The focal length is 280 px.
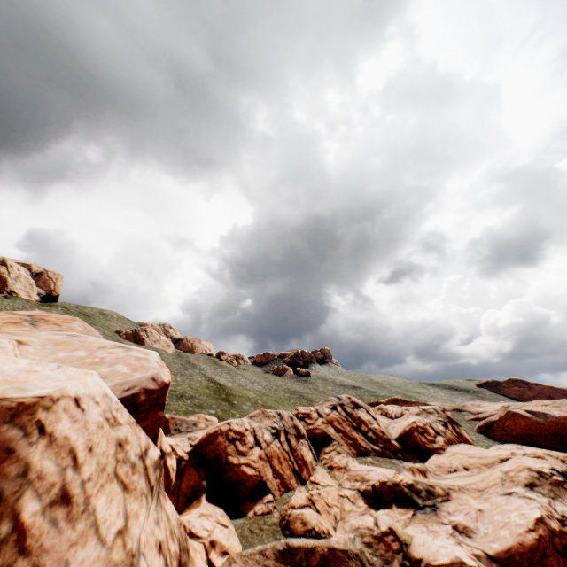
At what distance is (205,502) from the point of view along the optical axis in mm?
24859

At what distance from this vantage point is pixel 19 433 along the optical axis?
5.79 meters

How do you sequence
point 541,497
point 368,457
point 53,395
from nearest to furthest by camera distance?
1. point 53,395
2. point 541,497
3. point 368,457

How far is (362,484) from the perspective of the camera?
3020 centimetres

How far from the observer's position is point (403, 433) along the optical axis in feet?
141

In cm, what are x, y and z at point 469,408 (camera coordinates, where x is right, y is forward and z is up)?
(4580, 6962, -3079)

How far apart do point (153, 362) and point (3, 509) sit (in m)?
9.52

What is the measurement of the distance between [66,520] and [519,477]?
34.1 meters

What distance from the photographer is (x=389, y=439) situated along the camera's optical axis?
4228 cm

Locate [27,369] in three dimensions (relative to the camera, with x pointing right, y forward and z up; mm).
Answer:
(-6741, 7477, -2278)

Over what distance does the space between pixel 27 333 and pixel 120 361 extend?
620cm

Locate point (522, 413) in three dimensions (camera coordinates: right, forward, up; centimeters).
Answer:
(4240, 5034, -2305)

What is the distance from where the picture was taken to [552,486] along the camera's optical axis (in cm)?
2348

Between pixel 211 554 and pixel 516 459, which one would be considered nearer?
pixel 211 554

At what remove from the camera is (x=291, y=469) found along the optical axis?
31031 millimetres

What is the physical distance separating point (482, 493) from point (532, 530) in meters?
7.85

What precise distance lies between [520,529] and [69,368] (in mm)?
28907

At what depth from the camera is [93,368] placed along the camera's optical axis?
12852 millimetres

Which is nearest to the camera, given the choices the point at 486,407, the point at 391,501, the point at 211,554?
the point at 211,554

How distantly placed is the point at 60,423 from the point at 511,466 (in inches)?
1463

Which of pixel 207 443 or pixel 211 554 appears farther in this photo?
pixel 207 443

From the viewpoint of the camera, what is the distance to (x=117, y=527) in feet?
22.0

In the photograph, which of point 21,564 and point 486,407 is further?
point 486,407
